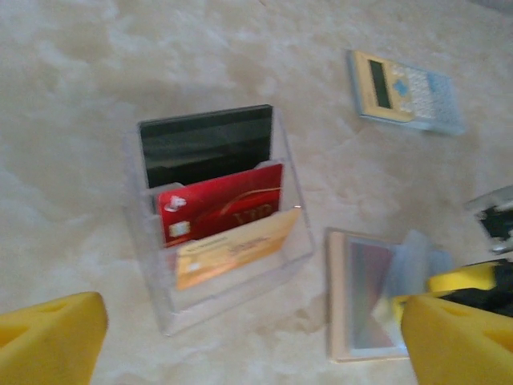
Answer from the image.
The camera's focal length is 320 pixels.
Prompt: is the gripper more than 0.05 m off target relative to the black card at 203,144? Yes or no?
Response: no

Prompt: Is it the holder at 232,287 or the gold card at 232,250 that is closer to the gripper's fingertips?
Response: gold card

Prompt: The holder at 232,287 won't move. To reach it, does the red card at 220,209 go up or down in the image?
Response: down

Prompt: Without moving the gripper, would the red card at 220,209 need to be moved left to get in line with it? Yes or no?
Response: no

